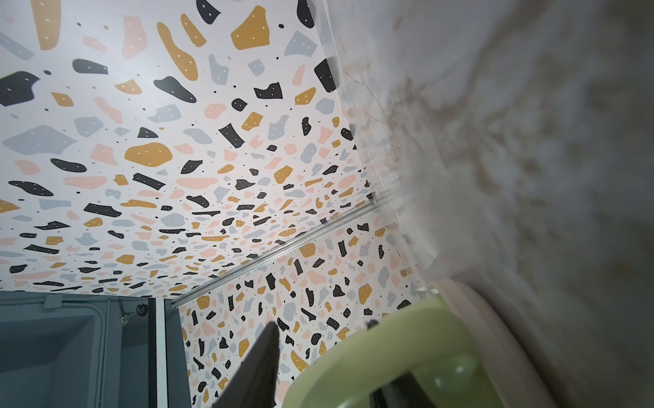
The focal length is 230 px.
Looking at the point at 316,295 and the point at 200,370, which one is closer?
the point at 316,295

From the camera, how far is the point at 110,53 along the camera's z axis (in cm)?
26.1

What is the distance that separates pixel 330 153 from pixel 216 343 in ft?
2.787

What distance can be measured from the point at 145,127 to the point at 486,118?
0.434 meters

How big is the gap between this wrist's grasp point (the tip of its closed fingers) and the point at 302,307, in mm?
803

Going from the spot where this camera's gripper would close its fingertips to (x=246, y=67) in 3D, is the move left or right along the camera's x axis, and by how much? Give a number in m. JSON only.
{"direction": "left", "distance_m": 0.105}

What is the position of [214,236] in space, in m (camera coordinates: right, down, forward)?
(-0.322, 0.096, 0.685)

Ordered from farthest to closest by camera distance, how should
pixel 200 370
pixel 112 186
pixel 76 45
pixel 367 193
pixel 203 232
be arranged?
1. pixel 200 370
2. pixel 367 193
3. pixel 203 232
4. pixel 112 186
5. pixel 76 45

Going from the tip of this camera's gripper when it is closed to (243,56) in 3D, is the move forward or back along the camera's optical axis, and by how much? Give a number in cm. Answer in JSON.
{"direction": "forward", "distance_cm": 21.4}

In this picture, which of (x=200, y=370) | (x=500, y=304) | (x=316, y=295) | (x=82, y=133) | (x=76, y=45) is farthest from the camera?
(x=200, y=370)

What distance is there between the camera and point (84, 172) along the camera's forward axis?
1.236ft

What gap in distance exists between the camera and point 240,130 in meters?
0.404

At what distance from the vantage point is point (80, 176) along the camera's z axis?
381 millimetres

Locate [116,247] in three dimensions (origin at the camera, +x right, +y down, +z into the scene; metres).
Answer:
(-0.517, 0.106, 0.577)

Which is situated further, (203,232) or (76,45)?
(203,232)

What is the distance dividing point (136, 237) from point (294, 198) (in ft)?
1.306

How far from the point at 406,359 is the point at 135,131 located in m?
0.439

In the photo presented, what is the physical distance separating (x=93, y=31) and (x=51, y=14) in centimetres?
2.9

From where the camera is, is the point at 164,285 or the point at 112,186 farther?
the point at 164,285

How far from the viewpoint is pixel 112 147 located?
1.168 feet

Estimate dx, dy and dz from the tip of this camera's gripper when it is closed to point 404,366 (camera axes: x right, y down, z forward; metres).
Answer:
(0.025, -0.005, -0.026)

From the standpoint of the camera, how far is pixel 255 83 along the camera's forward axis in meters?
0.343

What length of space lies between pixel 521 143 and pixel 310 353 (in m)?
0.890

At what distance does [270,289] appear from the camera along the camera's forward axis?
35.06 inches

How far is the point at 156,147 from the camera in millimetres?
380

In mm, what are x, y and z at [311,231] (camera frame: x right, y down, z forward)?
(-41, 105, 877)

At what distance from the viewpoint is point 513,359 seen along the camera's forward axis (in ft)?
0.236
